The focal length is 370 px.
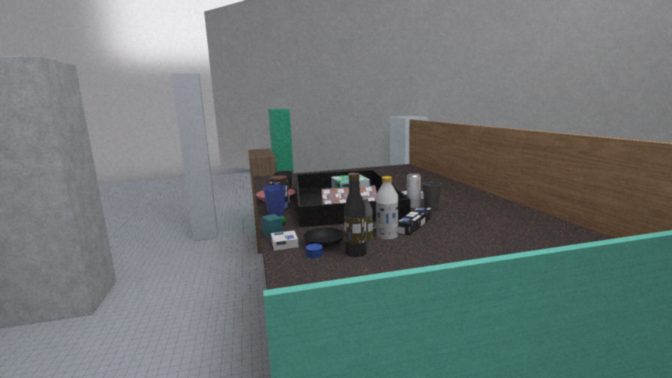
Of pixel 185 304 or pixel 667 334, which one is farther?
pixel 185 304

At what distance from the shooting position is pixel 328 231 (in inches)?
47.01

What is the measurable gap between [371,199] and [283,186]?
1.153 feet

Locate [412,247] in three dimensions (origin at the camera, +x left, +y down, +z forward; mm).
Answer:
(-225, 172, 1086)

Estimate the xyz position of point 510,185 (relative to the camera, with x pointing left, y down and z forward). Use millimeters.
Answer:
(-715, -14, 1525)

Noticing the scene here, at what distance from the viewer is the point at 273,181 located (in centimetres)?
148.3

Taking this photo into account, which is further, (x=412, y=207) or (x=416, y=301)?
(x=412, y=207)

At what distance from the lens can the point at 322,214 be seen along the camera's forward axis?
130.1 cm

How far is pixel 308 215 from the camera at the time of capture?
1296 millimetres

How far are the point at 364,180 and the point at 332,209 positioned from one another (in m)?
0.36

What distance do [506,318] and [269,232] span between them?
2.381 feet

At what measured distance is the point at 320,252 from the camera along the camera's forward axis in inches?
41.19

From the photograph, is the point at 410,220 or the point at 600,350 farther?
the point at 410,220

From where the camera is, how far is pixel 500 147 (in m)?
1.56

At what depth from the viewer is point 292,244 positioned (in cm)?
111.5

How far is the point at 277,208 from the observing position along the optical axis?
1.41 metres

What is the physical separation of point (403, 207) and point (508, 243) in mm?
369

